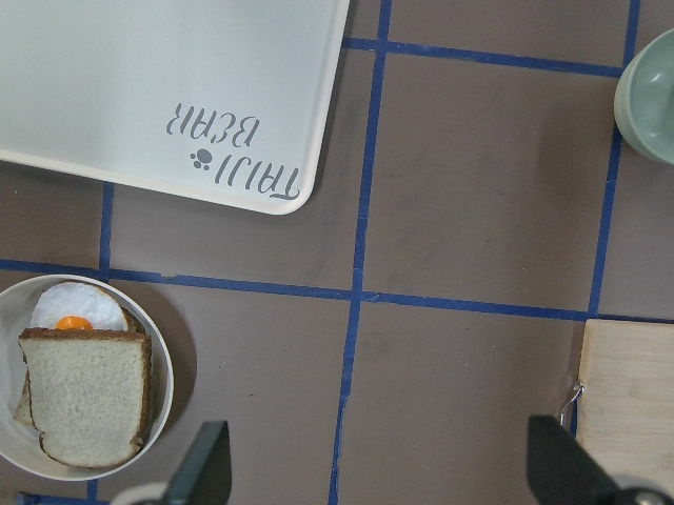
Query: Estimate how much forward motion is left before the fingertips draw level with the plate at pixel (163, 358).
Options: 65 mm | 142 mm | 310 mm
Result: 310 mm
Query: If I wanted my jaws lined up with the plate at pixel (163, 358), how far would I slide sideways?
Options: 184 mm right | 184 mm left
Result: 184 mm left
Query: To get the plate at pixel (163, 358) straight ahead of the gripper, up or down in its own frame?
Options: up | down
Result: down
